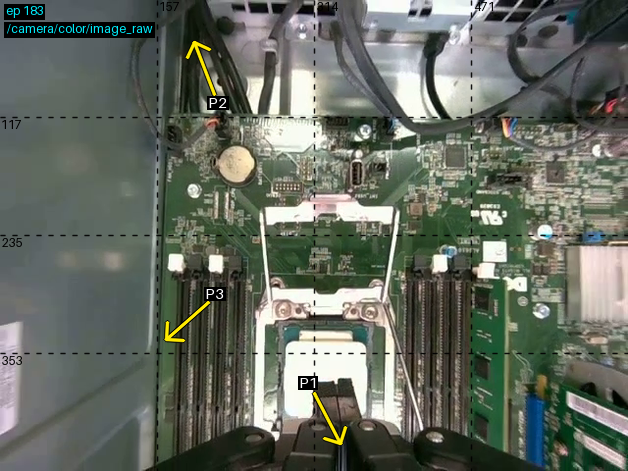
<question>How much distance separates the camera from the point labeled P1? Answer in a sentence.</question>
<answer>I'd say 0.109 meters.</answer>
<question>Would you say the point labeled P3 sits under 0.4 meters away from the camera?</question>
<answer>Yes.</answer>
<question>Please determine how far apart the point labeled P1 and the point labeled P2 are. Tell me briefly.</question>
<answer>About 0.231 meters.</answer>
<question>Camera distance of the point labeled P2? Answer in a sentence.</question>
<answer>The point labeled P2 sits about 0.235 meters away.</answer>
